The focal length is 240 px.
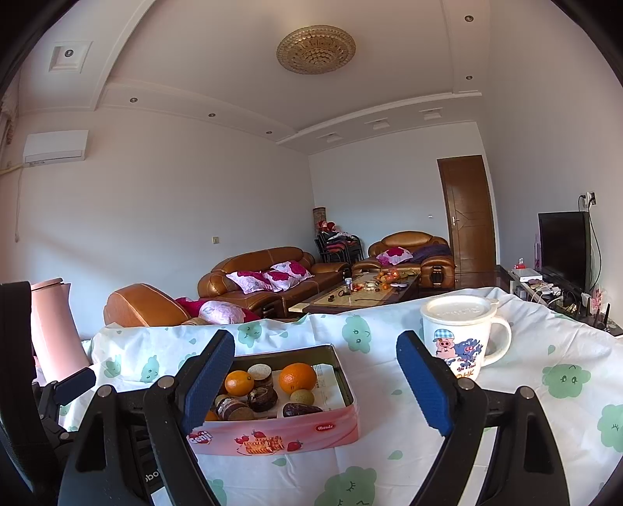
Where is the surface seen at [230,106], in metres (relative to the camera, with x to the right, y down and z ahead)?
(-1.132, -2.175, 2.542)

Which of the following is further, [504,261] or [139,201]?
[504,261]

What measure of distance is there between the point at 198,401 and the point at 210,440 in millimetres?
165

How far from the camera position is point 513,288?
169.2 centimetres

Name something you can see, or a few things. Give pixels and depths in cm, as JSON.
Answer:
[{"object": "mug", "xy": [460, 343], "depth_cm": 21.3}, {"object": "pink tin", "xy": [280, 432], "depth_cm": 17.4}]

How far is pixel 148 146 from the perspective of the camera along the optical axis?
2022 millimetres

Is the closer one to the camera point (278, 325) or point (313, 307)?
point (278, 325)

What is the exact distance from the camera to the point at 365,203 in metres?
4.433

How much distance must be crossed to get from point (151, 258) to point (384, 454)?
2.679 meters

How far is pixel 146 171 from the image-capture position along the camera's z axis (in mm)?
2044

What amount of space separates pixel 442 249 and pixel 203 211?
3405 millimetres

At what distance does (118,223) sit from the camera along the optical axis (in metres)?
1.787

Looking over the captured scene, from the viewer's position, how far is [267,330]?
38.2cm

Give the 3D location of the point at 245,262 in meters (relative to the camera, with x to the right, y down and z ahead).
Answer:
(-0.883, -0.072, 2.989)

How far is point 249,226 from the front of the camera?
3.396 metres

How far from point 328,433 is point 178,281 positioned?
2.709 metres

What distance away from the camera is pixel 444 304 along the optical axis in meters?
0.277

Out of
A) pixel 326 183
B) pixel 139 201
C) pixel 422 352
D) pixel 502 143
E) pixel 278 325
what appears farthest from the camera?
pixel 326 183
